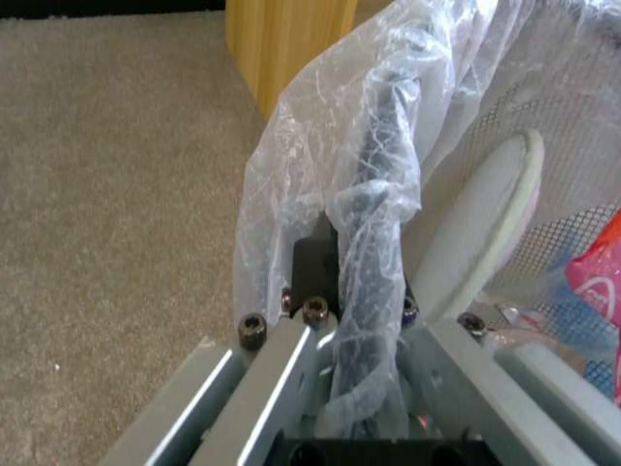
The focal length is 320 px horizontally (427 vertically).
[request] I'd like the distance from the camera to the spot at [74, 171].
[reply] 47.5 cm
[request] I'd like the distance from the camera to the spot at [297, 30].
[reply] 49.9 cm
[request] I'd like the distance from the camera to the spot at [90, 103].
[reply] 55.3 cm
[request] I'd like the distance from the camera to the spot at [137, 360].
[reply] 36.3 cm
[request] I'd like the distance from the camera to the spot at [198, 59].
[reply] 70.4 cm
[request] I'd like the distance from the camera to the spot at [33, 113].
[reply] 51.4 cm
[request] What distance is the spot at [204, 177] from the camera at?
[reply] 52.8 cm
